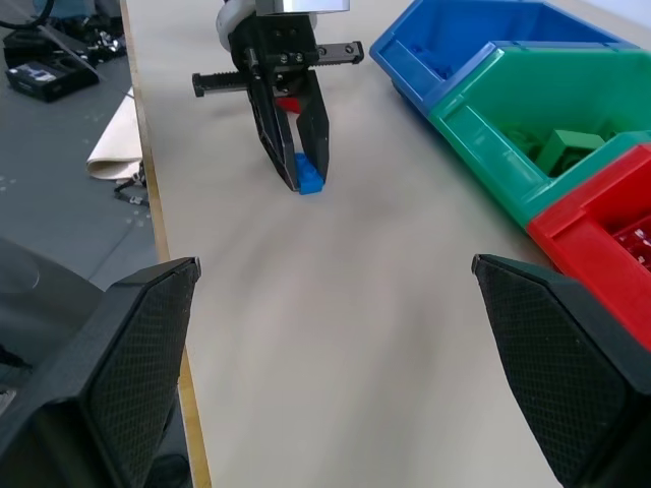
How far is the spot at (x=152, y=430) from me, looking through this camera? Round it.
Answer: Maybe 7cm.
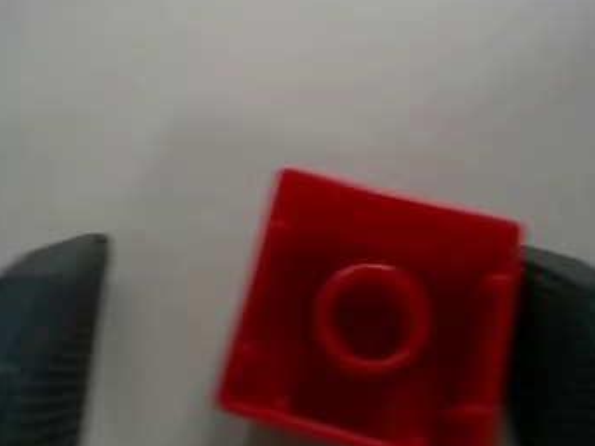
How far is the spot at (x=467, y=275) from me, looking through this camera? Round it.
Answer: Maybe 9cm.
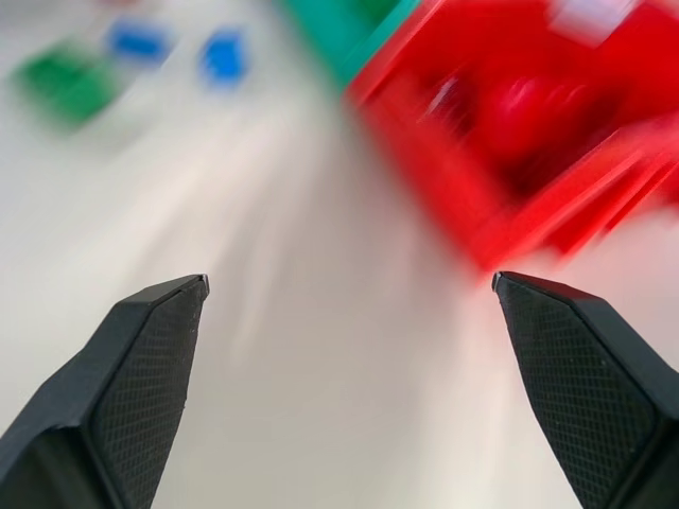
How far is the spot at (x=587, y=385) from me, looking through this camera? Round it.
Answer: Maybe 7cm.
